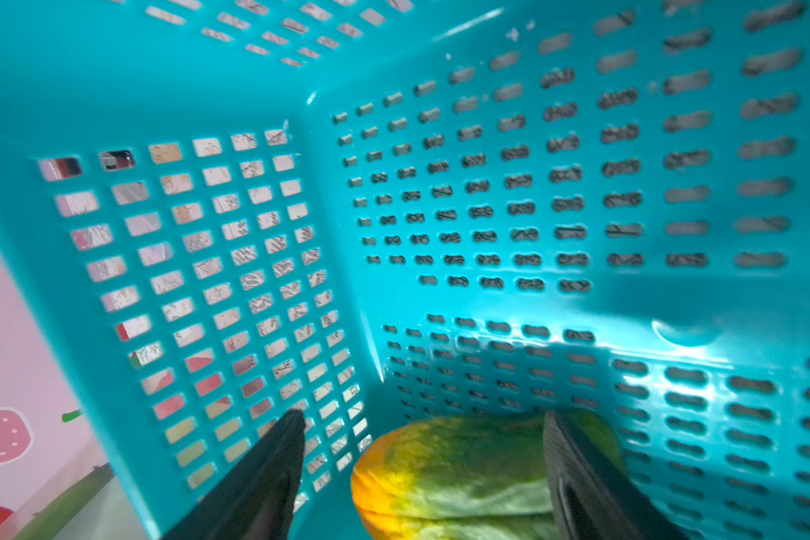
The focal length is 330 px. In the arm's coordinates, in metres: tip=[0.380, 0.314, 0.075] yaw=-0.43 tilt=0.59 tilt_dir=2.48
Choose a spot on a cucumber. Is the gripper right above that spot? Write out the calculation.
Cucumber: at (458, 469)
Going straight down, the gripper lands at: (493, 331)
Gap right in the image ≈ 0.000 m
Gap up in the image ≈ -0.042 m
Image right, in the arm's axes = (cos(yaw), sin(yaw)) = (cos(-0.43), sin(-0.43)) = (0.909, -0.417)
Image up, in the arm's axes = (-sin(yaw), cos(yaw)) = (0.417, 0.909)
Move = gap right × image right + gap up × image up = 0.000 × (0.909, -0.417) + (-0.042) × (0.417, 0.909) = (-0.018, -0.038) m
Target = tip + move = (0.380, 0.314) + (-0.018, -0.038) = (0.362, 0.276) m
Distance to move = √((-0.018)² + (-0.038)²) = 0.042 m
Lined up (within 0.02 m)? 0.042 ≥ 0.02, so no
